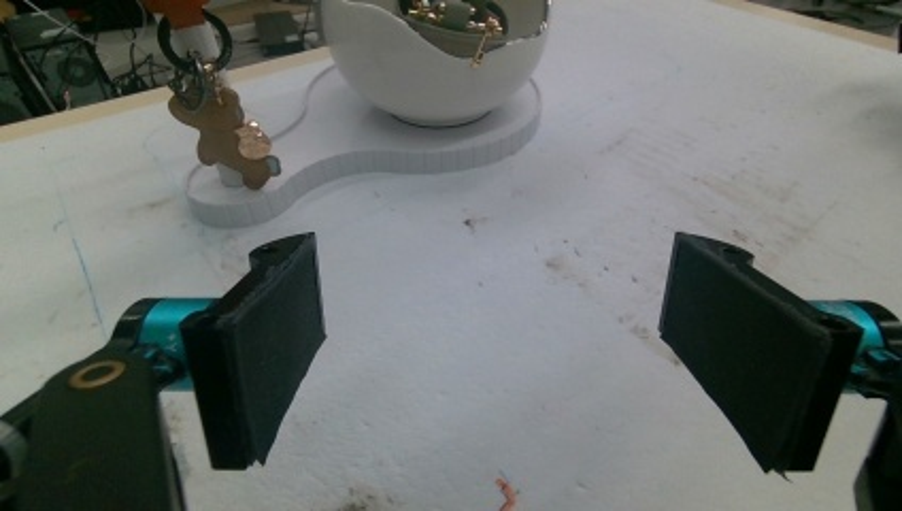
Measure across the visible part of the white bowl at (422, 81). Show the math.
Real span ≈ 11.5 cm
Edge pixels: (337, 62), (537, 62)
Span in the image = 537 − 337 = 200 px
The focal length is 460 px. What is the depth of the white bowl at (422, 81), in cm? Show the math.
Depth = focal length × real span ÷ span in the image = 460 × 11.5 ÷ 200 = 26.4 cm
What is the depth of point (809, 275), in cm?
22.6
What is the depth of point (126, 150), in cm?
29.6
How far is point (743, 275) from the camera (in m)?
0.082
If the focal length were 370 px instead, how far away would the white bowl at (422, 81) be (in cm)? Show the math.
Depth = focal length × real span ÷ span in the image = 370 × 11.5 ÷ 200 = 21.3 cm
